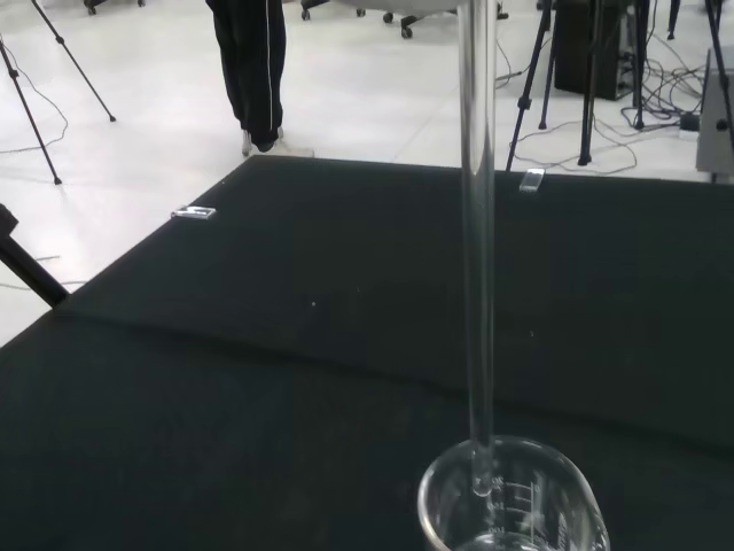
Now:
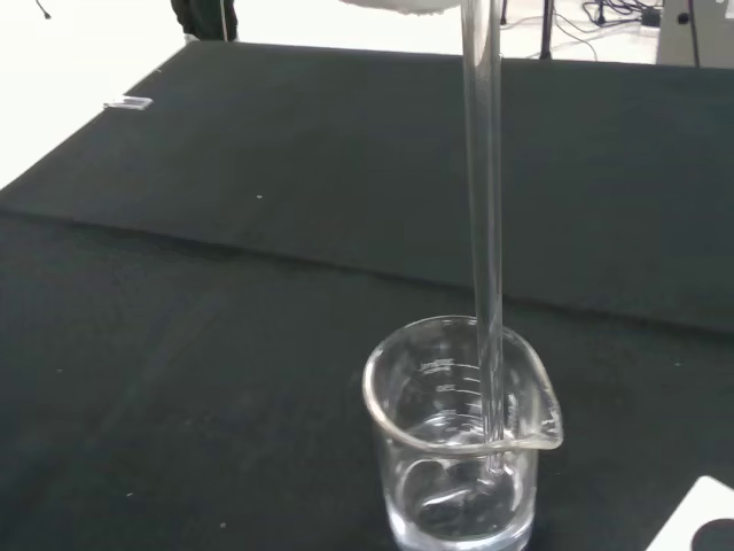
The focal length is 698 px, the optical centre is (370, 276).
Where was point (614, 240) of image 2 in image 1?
[658, 355]
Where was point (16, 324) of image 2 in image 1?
[84, 424]
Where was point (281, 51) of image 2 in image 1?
[335, 165]
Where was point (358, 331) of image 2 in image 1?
[407, 440]
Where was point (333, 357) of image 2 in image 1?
[383, 466]
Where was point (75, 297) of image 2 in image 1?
[139, 399]
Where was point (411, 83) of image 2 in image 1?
[456, 196]
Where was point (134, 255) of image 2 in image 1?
[196, 359]
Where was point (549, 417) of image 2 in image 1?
[599, 541]
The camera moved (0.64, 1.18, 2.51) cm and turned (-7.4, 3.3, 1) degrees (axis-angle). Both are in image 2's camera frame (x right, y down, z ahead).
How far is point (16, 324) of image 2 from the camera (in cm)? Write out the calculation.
Same point in image 1: (84, 424)
Lens distortion: small
With the camera's turn undone = (84, 424) rotated by (7.4, -3.3, -1) degrees = (44, 340)
Shift in x = 44 - 16 = 28 px
Pixels from centre = 44 - 370 = -326 px
Depth = (focal length · move right - pixels from centre · move ahead) / shift = (698 · 0.64 - (-326) · 2.51) / 28 = (446.72 - (-818.26)) / 28 = 1264.98 / 28 = 45.2 cm
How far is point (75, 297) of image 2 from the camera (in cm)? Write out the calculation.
Same point in image 1: (139, 399)
Lens distortion: small
With the camera's turn undone = (139, 399) rotated by (7.4, -3.3, -1) degrees = (99, 314)
Shift in x = 99 - 75 = 24 px
Pixels from centre = 99 - 370 = -271 px
Depth = (focal length · move right - pixels from centre · move ahead) / shift = (698 · 0.64 - (-271) · 2.51) / 24 = (446.72 - (-680.21)) / 24 = 1126.93 / 24 = 47.0 cm
